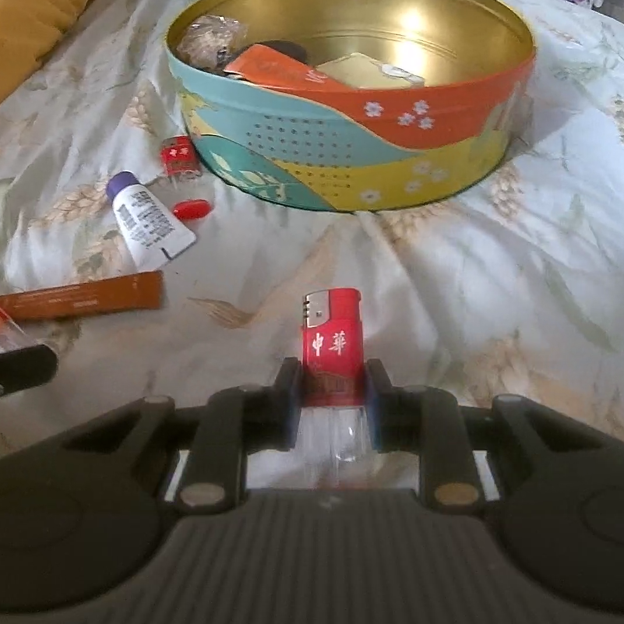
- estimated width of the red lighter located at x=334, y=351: 20 mm
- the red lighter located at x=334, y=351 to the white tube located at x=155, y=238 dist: 146 mm
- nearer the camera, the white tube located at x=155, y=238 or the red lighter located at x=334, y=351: The red lighter
